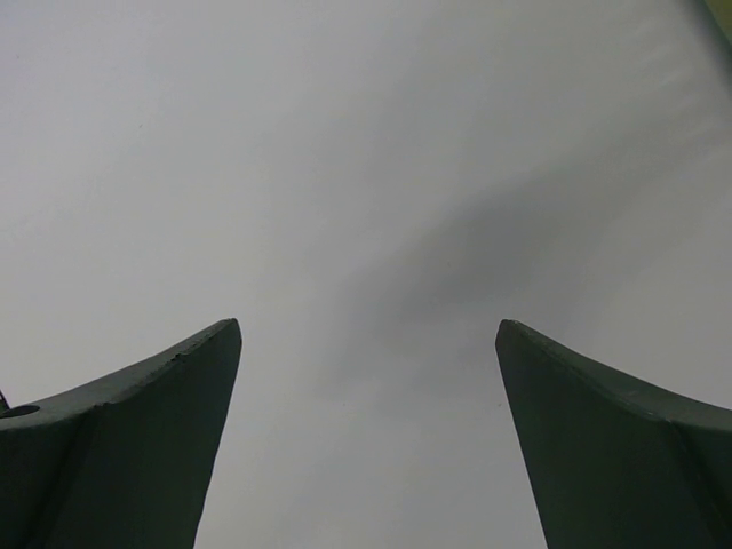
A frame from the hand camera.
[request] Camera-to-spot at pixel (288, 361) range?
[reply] ~282 millimeters.
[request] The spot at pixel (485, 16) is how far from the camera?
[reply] ~268 millimeters.
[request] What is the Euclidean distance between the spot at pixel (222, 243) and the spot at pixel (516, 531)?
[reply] ~256 millimeters.
